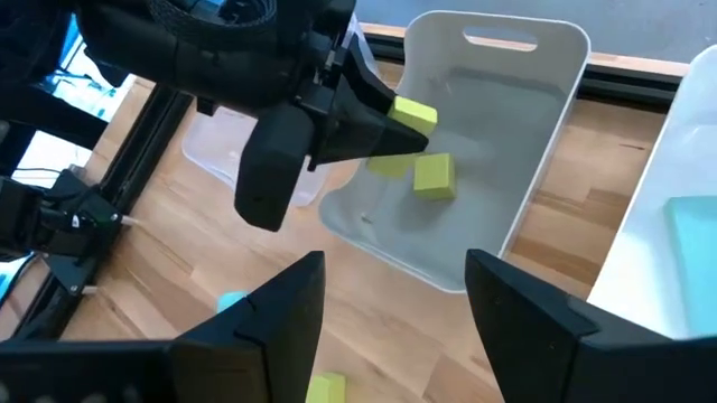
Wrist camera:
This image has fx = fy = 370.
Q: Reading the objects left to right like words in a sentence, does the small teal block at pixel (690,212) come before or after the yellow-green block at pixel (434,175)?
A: After
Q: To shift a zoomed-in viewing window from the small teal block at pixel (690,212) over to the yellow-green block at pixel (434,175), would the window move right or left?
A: Left
